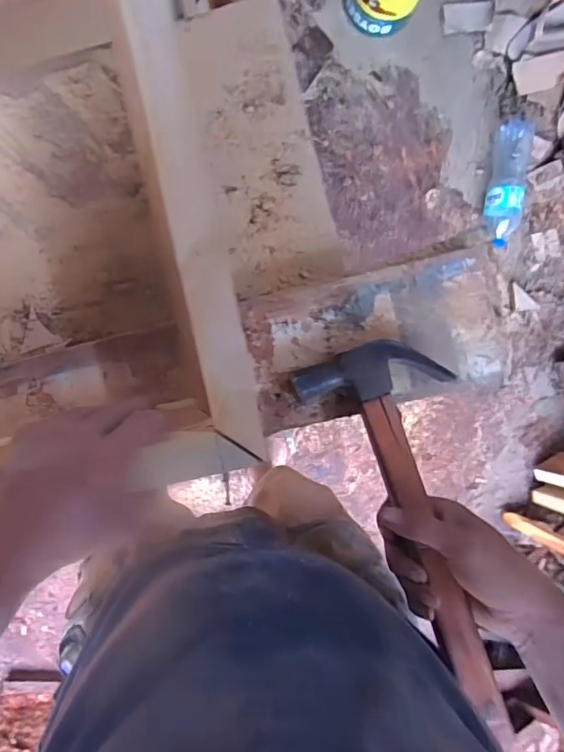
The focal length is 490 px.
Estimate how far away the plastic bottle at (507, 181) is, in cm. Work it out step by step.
Opposite edges: (518, 116), (496, 247)
Real size ~ 30.9 cm
Apparent size = sqrt((518 - 496)**2 + (247 - 116)**2) = 133 px
Distance from the camera = focal length * real size / apparent size = 490 * 30.9 / 133 = 113.8 cm
